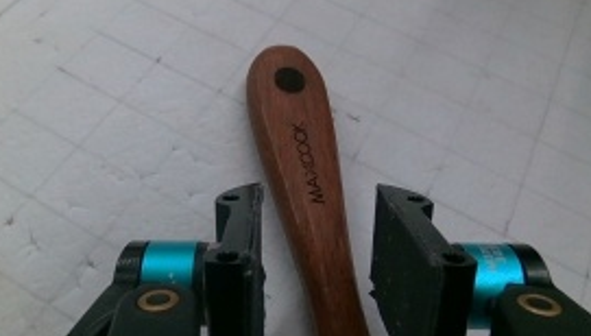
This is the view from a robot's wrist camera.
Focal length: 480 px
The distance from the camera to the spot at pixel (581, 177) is 6.0 in.
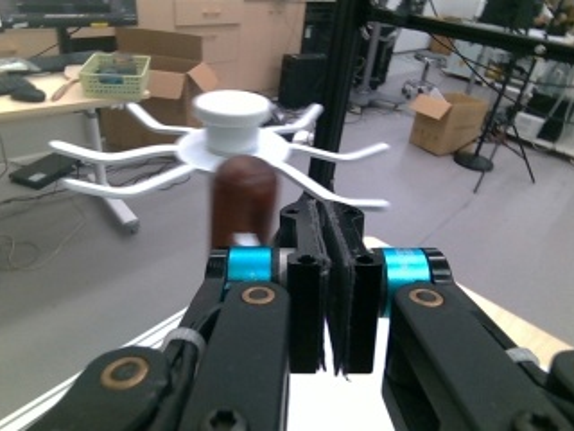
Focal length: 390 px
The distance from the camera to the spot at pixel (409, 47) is 194.2 in.
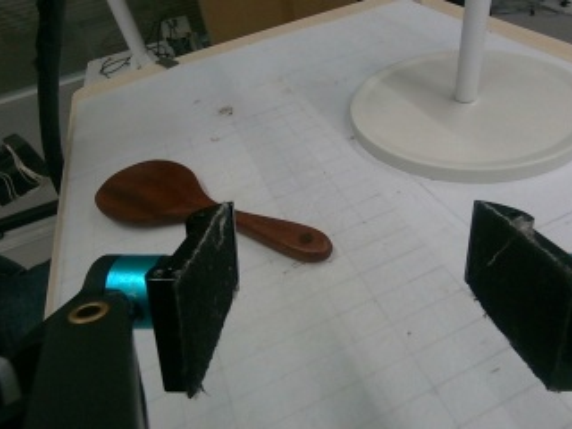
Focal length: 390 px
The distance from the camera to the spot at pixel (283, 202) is 12.0 in.
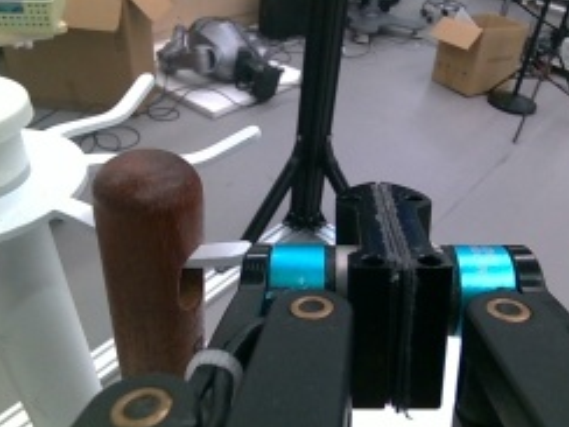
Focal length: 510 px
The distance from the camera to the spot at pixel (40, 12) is 51.0 in.
